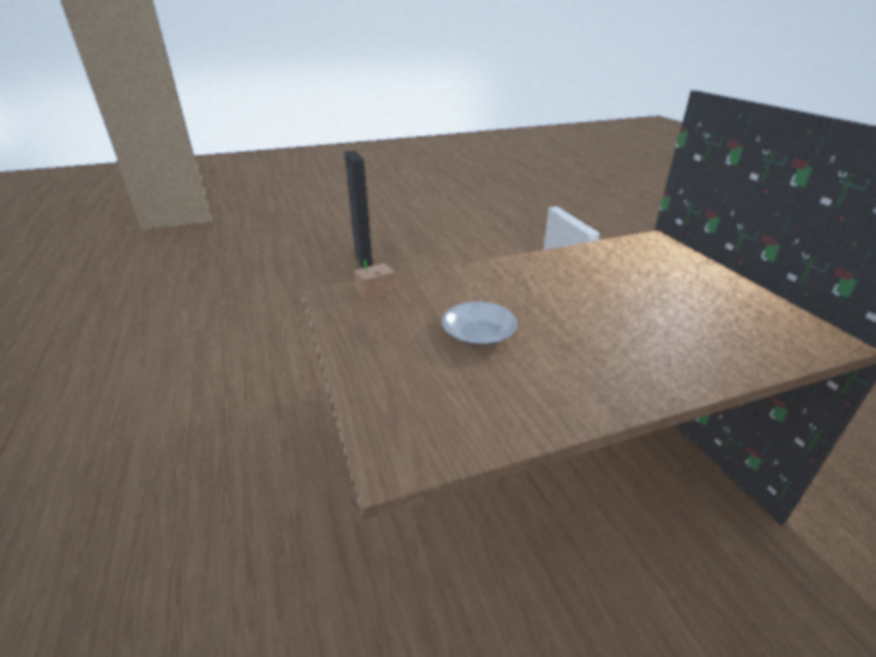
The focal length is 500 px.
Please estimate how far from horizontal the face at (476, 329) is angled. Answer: 1 degree
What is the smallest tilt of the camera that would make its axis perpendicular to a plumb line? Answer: 34 degrees
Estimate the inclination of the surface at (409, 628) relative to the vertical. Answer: 90 degrees
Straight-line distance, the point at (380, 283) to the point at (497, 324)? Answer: 12.6 in
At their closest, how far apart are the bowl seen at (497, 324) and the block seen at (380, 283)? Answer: 7.6 in
